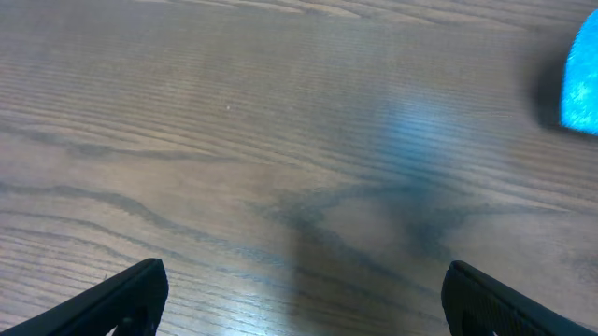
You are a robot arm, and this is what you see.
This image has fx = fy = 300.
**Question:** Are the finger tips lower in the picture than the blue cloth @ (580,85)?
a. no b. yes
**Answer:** b

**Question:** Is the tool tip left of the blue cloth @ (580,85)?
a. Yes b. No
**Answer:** a

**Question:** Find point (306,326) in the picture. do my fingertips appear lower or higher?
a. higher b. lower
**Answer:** a

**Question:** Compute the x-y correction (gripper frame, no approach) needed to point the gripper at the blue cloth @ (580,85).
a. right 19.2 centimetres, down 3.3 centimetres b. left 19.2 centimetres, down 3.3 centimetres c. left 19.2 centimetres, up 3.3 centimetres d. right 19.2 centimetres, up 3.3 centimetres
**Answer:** d

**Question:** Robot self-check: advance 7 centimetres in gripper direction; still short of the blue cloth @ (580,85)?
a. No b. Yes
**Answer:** b

